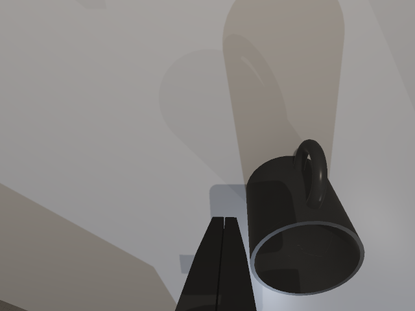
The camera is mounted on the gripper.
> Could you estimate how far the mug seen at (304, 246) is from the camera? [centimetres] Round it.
24
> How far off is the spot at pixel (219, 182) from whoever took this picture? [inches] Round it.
10
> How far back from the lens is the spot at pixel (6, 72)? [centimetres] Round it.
22
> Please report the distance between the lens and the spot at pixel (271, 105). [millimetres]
215
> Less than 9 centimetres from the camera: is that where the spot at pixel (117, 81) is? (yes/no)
No
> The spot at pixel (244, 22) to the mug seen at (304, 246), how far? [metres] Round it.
0.20
